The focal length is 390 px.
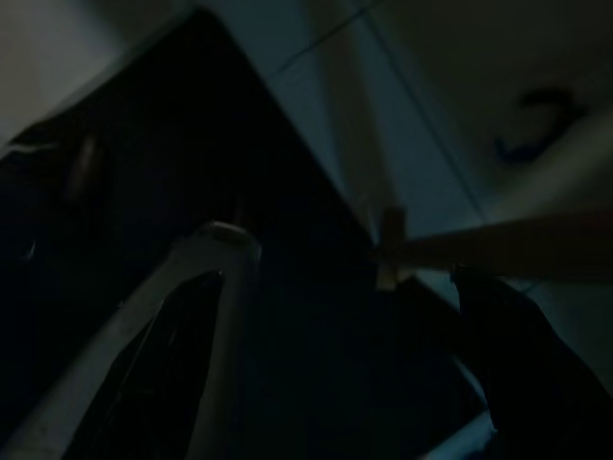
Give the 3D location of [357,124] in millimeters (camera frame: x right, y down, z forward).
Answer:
(79, -159, 635)

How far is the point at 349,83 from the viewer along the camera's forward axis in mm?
625

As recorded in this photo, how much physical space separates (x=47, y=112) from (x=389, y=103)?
1.724ft

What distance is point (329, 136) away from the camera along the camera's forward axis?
631 millimetres

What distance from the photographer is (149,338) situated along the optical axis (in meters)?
0.081

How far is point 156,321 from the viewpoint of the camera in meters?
0.086

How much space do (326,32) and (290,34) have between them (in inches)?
2.24

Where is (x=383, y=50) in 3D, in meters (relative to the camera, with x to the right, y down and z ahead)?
(0.119, -0.276, 0.626)

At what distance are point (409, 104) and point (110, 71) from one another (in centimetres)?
46.8

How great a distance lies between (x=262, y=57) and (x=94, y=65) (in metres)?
0.248

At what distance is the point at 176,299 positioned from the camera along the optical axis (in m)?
0.093

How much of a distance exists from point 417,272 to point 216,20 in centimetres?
52.7

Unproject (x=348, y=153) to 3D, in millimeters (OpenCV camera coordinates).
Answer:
(63, -111, 640)

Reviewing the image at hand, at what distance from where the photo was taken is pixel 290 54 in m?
0.607

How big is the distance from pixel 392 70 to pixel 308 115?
0.512 feet

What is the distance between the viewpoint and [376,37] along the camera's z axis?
62.2 centimetres

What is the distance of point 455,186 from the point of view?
0.673m

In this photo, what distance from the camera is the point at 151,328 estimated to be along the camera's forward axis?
3.30 inches
